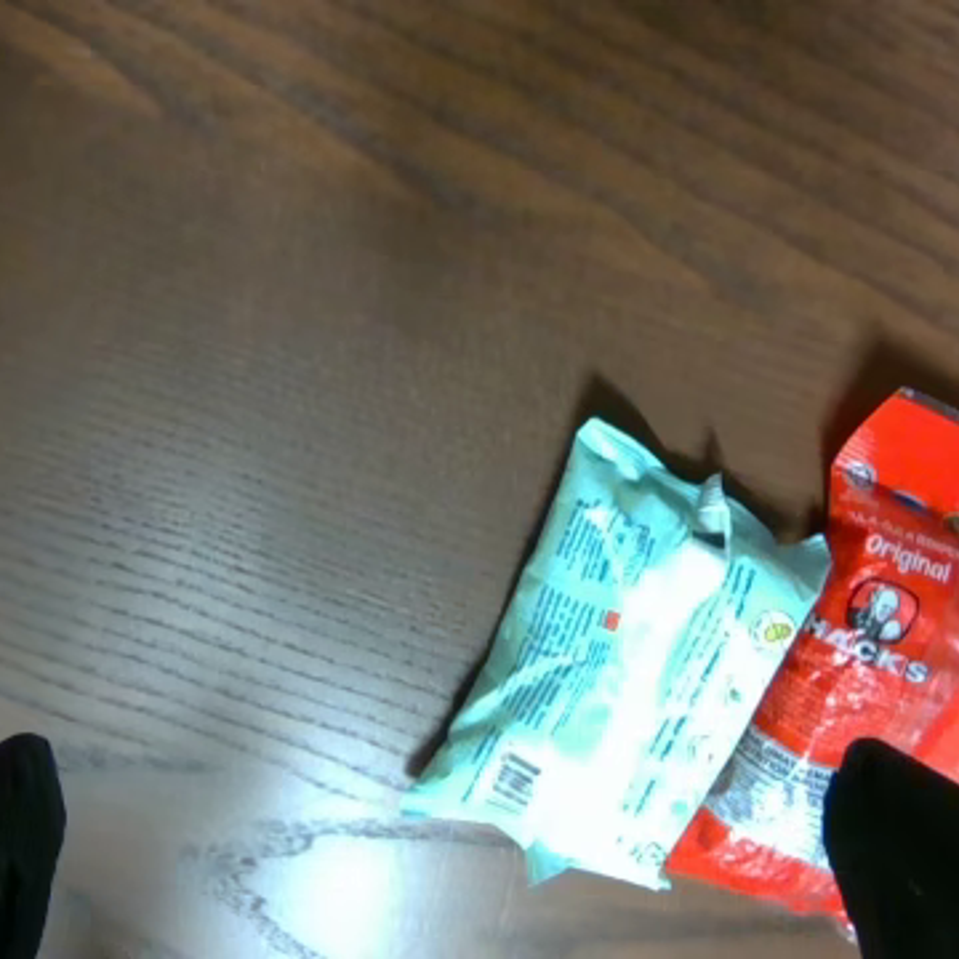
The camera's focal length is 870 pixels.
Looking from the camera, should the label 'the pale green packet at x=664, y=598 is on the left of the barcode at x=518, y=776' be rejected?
yes
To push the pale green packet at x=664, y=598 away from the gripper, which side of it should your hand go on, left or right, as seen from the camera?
left
